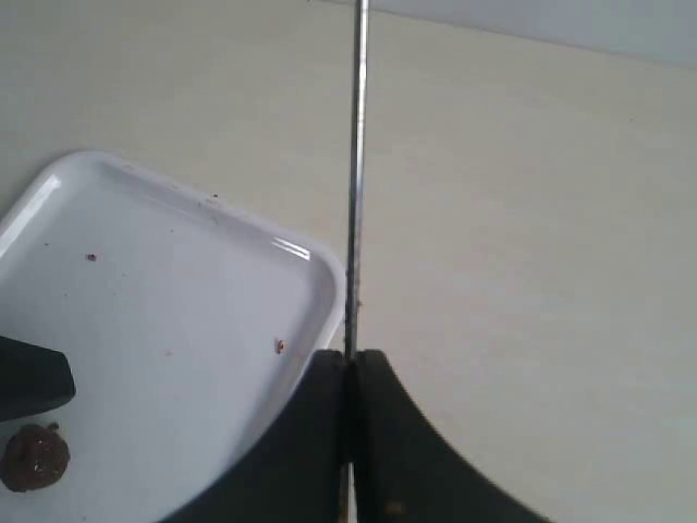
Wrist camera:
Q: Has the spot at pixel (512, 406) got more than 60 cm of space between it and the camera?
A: no
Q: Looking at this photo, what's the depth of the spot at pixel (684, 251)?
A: 26.7 cm or so.
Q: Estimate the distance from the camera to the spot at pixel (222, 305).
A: It's roughly 27.4 cm from the lens.
